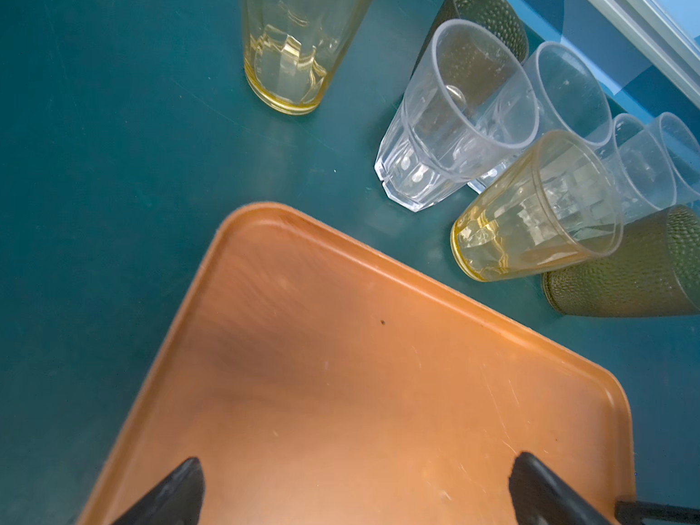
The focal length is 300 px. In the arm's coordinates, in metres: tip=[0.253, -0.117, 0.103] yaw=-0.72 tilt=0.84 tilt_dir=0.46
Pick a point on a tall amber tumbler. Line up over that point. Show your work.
Tall amber tumbler: pixel (297, 27)
Going straight down, the gripper lands at: (291, 435)
Gap right in the picture ~ -0.022 m
Gap up in the picture ~ 0.198 m
Picture right, in the arm's axes = (cos(yaw), sin(yaw)) = (cos(-0.72), sin(-0.72)) = (0.752, -0.659)
Picture up, in the arm's axes = (-sin(yaw), cos(yaw)) = (0.659, 0.752)
Move = gap right * picture right + gap up * picture up = -0.022 * (0.752, -0.659) + 0.198 * (0.659, 0.752) = (0.114, 0.163) m
Goal = tip + move = (0.253, -0.117) + (0.114, 0.163) = (0.367, 0.046) m
Length of the move = sqrt(0.114**2 + 0.163**2) = 0.199 m
Lined up already (within 0.02 m)? 0.199 >= 0.02, so no
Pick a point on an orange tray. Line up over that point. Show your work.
Orange tray: pixel (355, 396)
Going straight down, the gripper lands at: (291, 435)
Gap right in the picture ~ 0.038 m
Gap up in the picture ~ 0.019 m
Picture right, in the arm's axes = (cos(yaw), sin(yaw)) = (cos(-0.72), sin(-0.72)) = (0.752, -0.659)
Picture up, in the arm's axes = (-sin(yaw), cos(yaw)) = (0.659, 0.752)
Move = gap right * picture right + gap up * picture up = 0.038 * (0.752, -0.659) + 0.019 * (0.659, 0.752) = (0.041, -0.011) m
Goal = tip + move = (0.253, -0.117) + (0.041, -0.011) = (0.294, -0.128) m
Length of the move = sqrt(0.041**2 + (-0.011)**2) = 0.042 m
Lined up already (within 0.02 m)? 0.042 >= 0.02, so no
